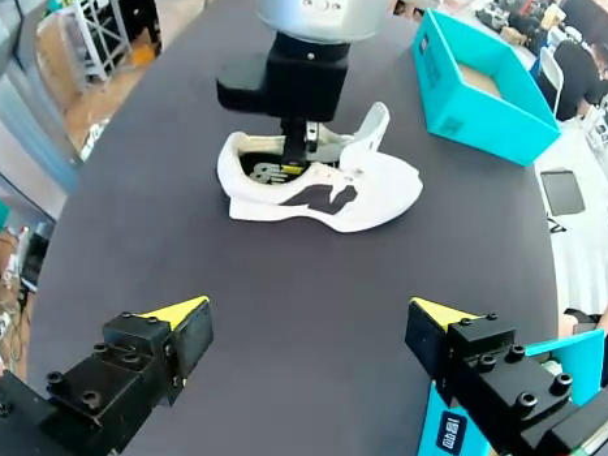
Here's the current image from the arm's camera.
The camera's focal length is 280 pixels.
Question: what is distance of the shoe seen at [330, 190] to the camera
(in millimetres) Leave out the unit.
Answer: 331

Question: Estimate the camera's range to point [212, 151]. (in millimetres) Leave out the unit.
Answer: 420

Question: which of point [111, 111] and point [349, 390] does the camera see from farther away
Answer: point [111, 111]

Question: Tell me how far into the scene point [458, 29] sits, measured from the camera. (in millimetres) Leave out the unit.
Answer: 518

